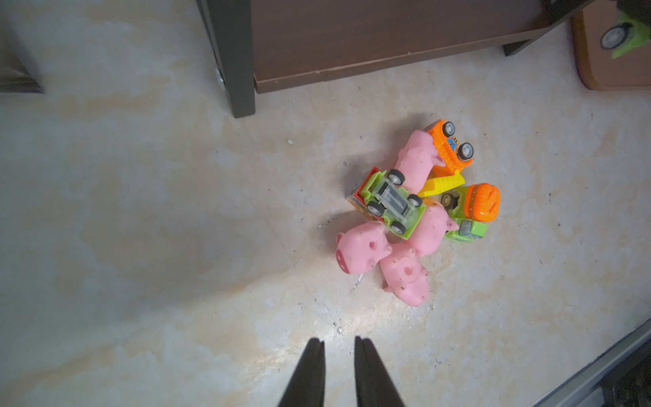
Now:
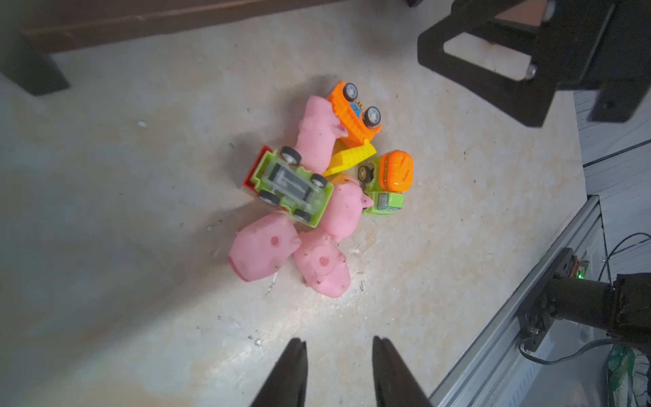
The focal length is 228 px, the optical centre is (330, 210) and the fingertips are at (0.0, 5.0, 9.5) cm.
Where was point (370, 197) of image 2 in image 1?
[455, 222]
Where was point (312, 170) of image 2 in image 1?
[410, 191]
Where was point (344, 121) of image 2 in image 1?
[440, 153]
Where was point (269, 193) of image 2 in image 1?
[377, 204]
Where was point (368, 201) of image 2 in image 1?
[453, 225]
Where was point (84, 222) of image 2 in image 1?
[244, 206]
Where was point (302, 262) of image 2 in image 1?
[389, 268]
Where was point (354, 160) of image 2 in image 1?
[444, 187]
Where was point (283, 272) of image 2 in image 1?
[368, 275]
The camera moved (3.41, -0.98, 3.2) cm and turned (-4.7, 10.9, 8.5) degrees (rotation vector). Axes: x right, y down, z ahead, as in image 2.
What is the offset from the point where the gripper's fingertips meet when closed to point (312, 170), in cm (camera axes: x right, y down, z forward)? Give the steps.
Match in image 1: (410, 191)
Lens distortion: small
Without the rotation = (410, 191) rotated by (4.7, -10.9, -8.5) degrees = (360, 165)
Parallax in x = 360 - 312 = 48 px
Pixels from centre = 360 - 330 = 30 px
Depth = (focal length * move right - pixels from centre * move ahead) / parallax = (228 * 3.41 - 30 * 3.2) / 48 = (777.48 - 96) / 48 = 681.48 / 48 = 14.2 cm
Right of the camera: about -1.1 cm
Down from the camera: about -2.3 cm
Offset = (right, down, depth) - fingertips = (-1.1, -2.3, 14.2) - (0.0, 5.0, 9.5) = (-1.1, -7.3, 4.7) cm
Between the fingers? no
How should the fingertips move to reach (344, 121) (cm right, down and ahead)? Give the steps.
Match in image 1: (440, 153)
Lens distortion: small
Without the rotation = (440, 153) rotated by (4.7, -10.9, -8.5) degrees = (382, 125)
Parallax in x = 382 - 344 = 38 px
Pixels from centre = 382 - 330 = 52 px
Depth = (focal length * move right - pixels from centre * move ahead) / parallax = (228 * 3.41 - 52 * 3.2) / 38 = (777.48 - 166.4) / 38 = 611.08 / 38 = 16.1 cm
Right of the camera: about 1.1 cm
Down from the camera: about -5.9 cm
Offset = (right, down, depth) - fingertips = (1.1, -5.9, 16.1) - (0.0, 5.0, 9.5) = (1.1, -10.9, 6.6) cm
Between the fingers? no
